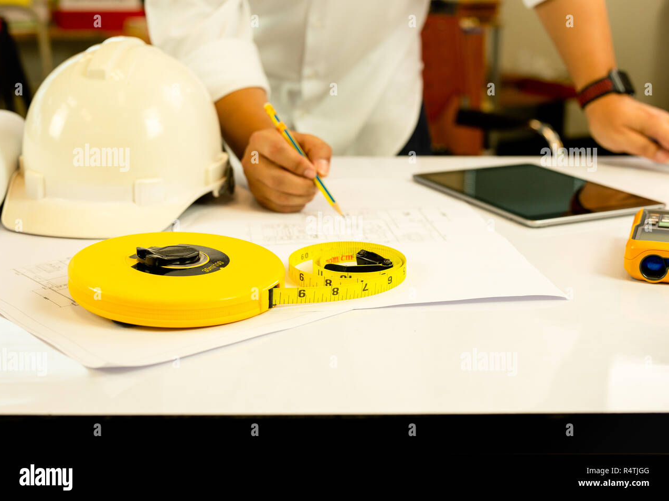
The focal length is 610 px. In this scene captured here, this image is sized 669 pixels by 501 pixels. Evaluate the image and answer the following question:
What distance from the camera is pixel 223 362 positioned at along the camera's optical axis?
469 mm

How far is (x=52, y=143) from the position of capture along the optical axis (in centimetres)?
72

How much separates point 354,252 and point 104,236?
0.98ft

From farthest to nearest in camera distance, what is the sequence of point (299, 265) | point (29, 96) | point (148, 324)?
1. point (29, 96)
2. point (299, 265)
3. point (148, 324)

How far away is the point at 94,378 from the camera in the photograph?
44 cm

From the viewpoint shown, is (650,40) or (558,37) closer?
(558,37)

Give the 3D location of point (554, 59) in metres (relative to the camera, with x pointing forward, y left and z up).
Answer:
(4.34, -1.56, 1.36)

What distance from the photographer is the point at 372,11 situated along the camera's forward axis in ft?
4.02

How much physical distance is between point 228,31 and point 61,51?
402 cm

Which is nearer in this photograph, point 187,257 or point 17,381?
point 17,381

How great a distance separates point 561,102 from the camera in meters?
4.18

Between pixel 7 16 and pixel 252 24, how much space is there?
3486 mm

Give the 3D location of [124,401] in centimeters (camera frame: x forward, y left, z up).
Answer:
(42, 14, -10)

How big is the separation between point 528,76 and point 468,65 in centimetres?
162

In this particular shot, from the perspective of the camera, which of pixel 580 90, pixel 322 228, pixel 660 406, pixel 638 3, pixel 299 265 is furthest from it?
pixel 638 3

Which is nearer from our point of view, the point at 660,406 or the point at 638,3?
the point at 660,406

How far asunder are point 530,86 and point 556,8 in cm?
301

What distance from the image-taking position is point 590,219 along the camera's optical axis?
83cm

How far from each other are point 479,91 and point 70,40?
306 centimetres

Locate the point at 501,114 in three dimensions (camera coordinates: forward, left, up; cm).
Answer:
(172, -47, 38)

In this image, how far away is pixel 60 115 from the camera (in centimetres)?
71

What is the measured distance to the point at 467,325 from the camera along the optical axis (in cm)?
54

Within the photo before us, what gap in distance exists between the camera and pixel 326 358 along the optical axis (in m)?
0.48
